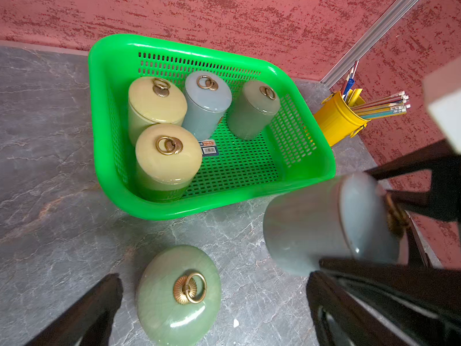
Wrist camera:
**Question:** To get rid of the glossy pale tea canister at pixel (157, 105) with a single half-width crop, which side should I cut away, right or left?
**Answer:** left

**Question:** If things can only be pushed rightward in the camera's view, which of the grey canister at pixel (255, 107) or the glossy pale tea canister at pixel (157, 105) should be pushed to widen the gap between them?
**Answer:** the grey canister

